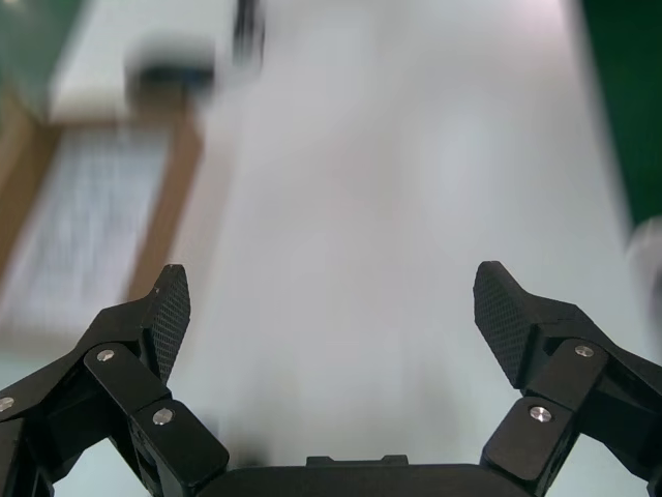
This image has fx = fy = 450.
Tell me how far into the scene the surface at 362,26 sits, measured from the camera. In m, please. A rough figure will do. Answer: 0.50 metres.
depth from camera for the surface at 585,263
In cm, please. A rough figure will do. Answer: 38 centimetres.
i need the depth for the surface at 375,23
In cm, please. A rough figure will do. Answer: 50 centimetres.
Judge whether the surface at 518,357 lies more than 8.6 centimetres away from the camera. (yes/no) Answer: Yes.
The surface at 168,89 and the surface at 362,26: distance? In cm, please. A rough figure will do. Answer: 23 centimetres.
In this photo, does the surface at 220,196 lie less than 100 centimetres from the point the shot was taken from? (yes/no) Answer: Yes.
